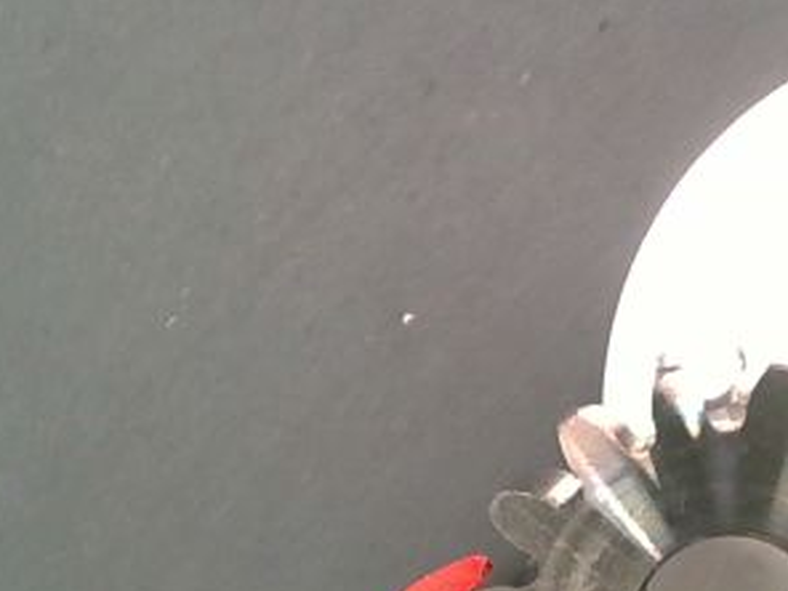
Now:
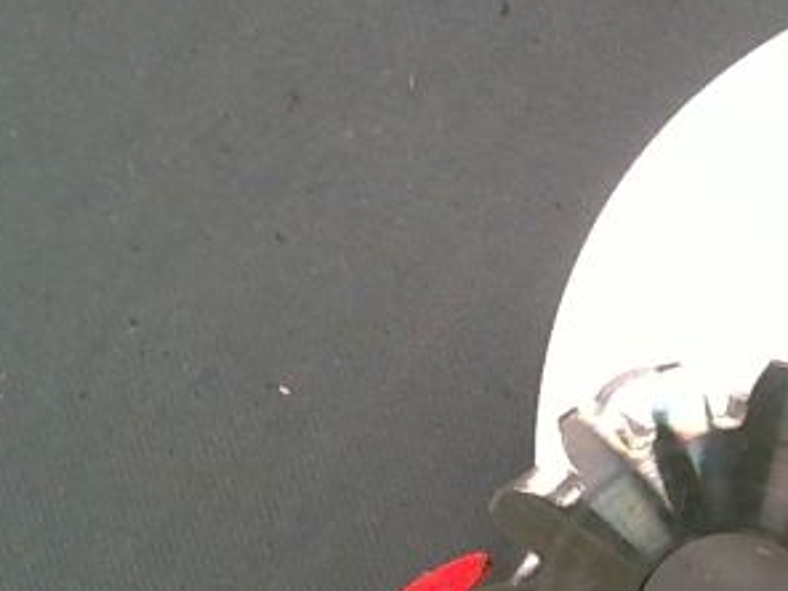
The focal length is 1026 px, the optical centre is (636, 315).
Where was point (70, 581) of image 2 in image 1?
[230, 456]
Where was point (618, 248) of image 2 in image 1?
[683, 225]
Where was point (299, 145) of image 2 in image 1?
[432, 123]
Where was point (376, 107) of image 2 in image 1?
[495, 97]
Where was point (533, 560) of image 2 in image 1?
moved
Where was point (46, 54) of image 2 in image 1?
[233, 35]
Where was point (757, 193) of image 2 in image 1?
out of view
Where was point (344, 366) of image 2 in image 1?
[457, 301]
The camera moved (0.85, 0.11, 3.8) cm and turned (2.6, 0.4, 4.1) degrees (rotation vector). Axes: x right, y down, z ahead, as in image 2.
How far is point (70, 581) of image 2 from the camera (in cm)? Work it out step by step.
Match in image 1: (230, 456)
Lens distortion: small
With the camera's turn undone = (230, 456) rotated by (-2.6, -0.4, -4.1) degrees = (231, 534)
Shift in x = 231 - 70 = 161 px
Pixels from centre = 231 - 636 = -405 px
Depth = (focal length * move right - pixels from centre * move ahead) / shift = (1026 * 0.85 - (-405) * 3.8) / 161 = (872.1 - (-1539)) / 161 = 2411.1 / 161 = 15.0 cm
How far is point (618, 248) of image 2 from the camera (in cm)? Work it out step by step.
Match in image 1: (683, 225)
Lens distortion: small
With the camera's turn undone = (683, 225) rotated by (-2.6, -0.4, -4.1) degrees = (671, 269)
Shift in x = 671 - 618 = 53 px
Pixels from centre = 671 - 636 = 35 px
Depth = (focal length * move right - pixels from centre * move ahead) / shift = (1026 * 0.85 - 35 * 3.8) / 53 = (872.1 - 133) / 53 = 739.1 / 53 = 13.9 cm
